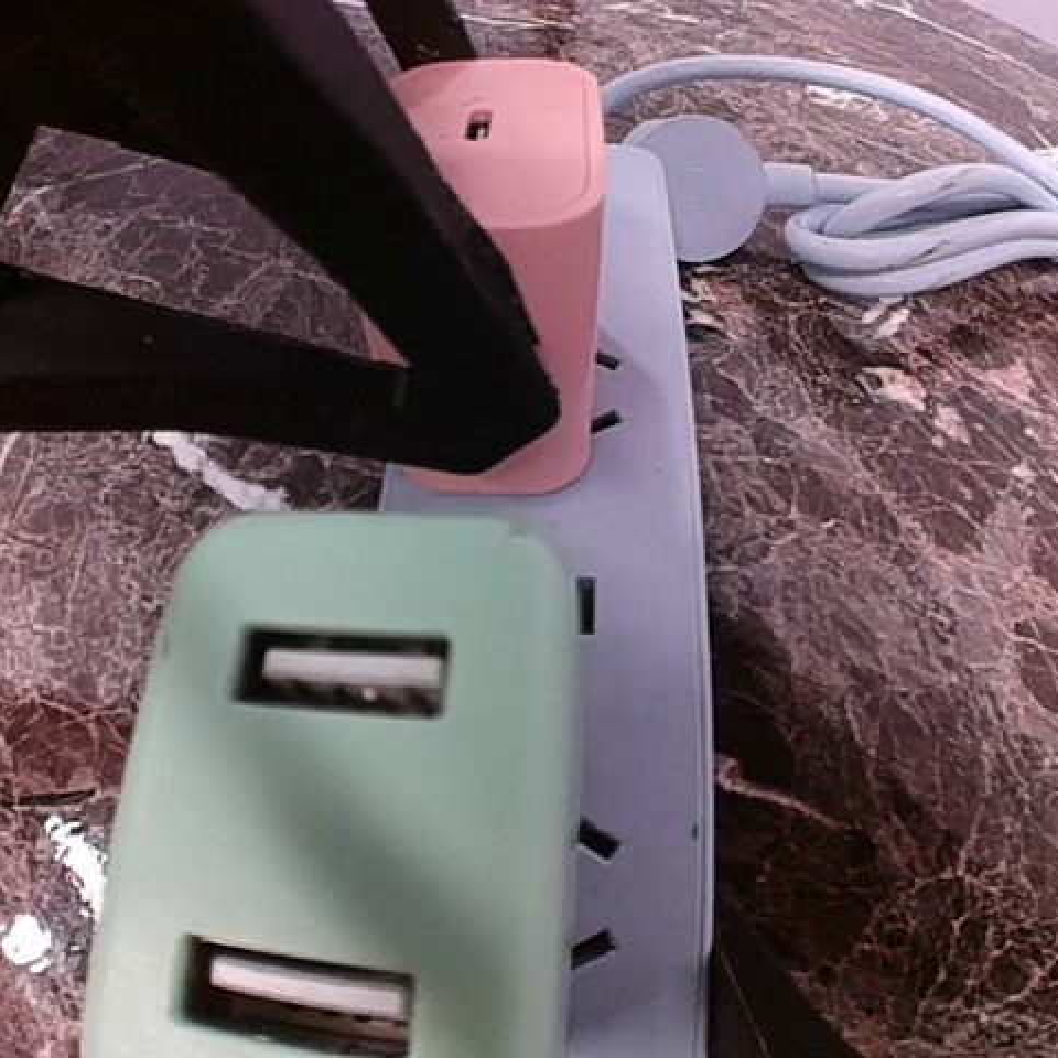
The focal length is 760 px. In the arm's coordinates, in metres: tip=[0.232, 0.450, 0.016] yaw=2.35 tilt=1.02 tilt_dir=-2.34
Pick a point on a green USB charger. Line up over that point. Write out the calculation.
Green USB charger: pixel (338, 794)
Where the gripper would land: (509, 914)
Offset right in the picture ≈ -0.006 m
Offset up in the picture ≈ 0.002 m
Picture right, in the arm's axes = (cos(yaw), sin(yaw)) = (cos(2.35), sin(2.35)) = (-0.703, 0.711)
Picture up, in the arm's axes = (-sin(yaw), cos(yaw)) = (-0.711, -0.703)
Move = offset right * picture right + offset up * picture up = -0.006 * (-0.703, 0.711) + 0.002 * (-0.711, -0.703) = (0.003, -0.006) m
Goal = tip + move = (0.232, 0.450) + (0.003, -0.006) = (0.235, 0.444) m
Distance to move = sqrt(0.003^2 + (-0.006)^2) = 0.007 m
Lined up before the move (within 0.02 m)? 0.007 < 0.02, so yes
